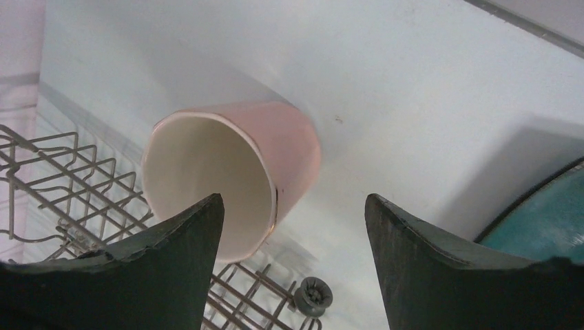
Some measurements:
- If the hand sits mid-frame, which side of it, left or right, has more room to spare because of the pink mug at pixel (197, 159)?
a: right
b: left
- a
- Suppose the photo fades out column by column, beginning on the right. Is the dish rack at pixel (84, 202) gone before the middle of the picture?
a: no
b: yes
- a
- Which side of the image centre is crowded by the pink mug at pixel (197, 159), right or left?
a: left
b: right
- a
